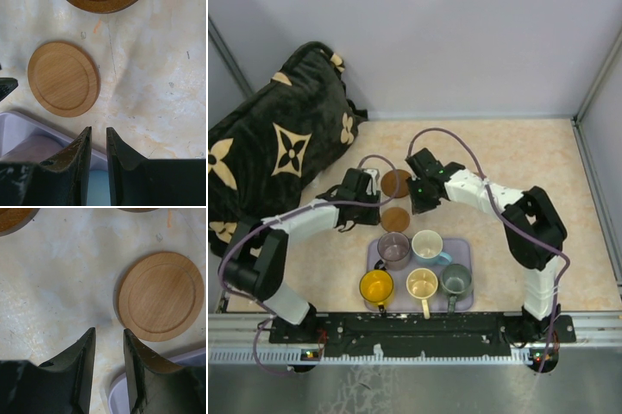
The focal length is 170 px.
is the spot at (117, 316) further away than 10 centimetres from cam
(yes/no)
yes
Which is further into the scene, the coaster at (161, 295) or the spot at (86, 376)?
the coaster at (161, 295)
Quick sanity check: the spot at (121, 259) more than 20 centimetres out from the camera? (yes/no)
no
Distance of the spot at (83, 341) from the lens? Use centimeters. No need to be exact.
11 centimetres
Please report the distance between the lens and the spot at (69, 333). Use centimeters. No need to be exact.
17 centimetres
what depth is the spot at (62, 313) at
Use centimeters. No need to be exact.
16 centimetres
